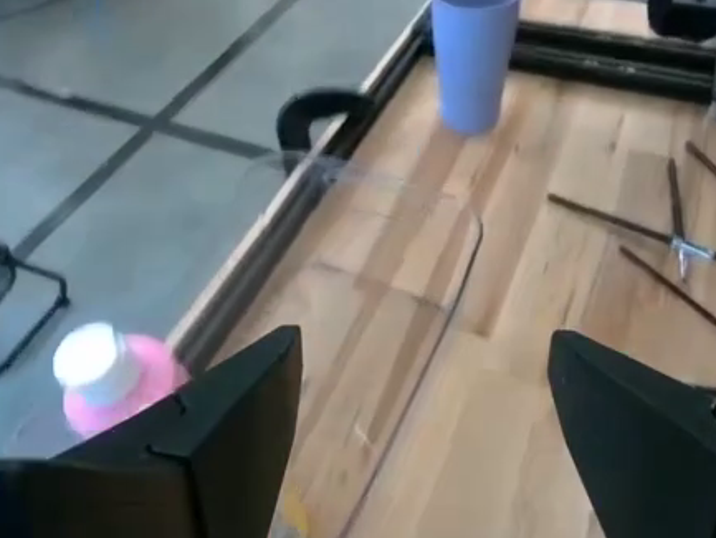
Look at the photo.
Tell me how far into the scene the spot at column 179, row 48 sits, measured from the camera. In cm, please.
Roughly 239.4cm from the viewpoint.
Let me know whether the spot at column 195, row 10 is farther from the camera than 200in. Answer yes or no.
No
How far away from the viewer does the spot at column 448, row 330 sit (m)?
It's roughly 0.395m from the lens.
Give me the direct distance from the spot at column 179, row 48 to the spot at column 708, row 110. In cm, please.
About 235.1cm apart.
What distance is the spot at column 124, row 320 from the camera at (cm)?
Roughly 148.2cm.
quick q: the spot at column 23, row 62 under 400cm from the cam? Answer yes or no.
Yes
